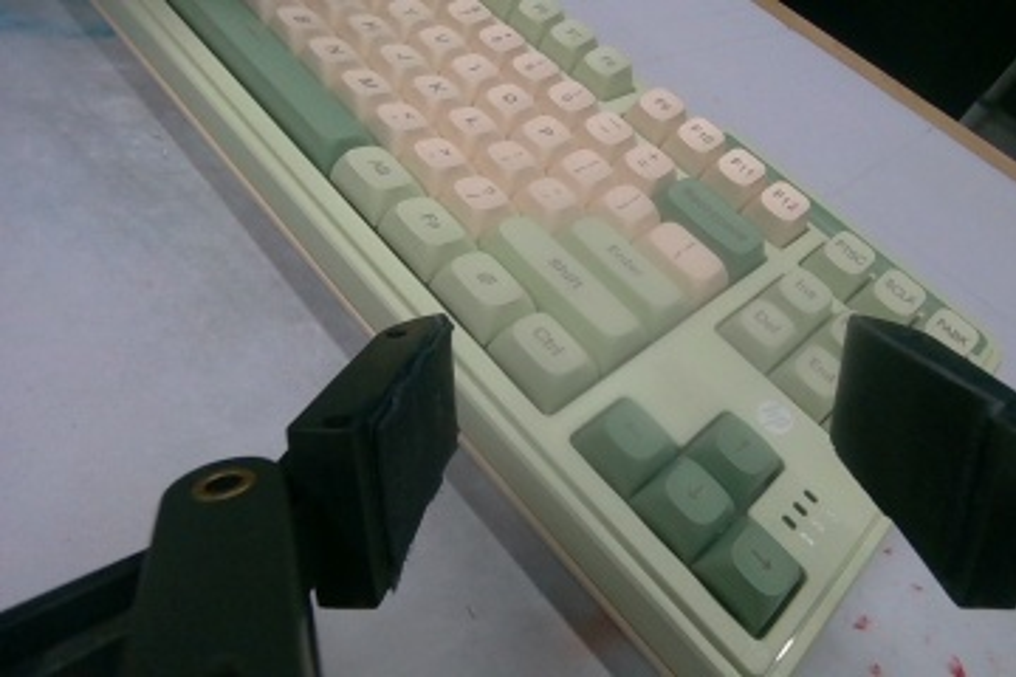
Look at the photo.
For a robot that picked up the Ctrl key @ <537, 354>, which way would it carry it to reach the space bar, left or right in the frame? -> left
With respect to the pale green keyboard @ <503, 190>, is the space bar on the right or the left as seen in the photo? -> left
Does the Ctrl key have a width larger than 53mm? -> no
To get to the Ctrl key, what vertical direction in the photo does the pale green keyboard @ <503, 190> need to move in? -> down
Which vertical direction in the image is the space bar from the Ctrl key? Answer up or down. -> up
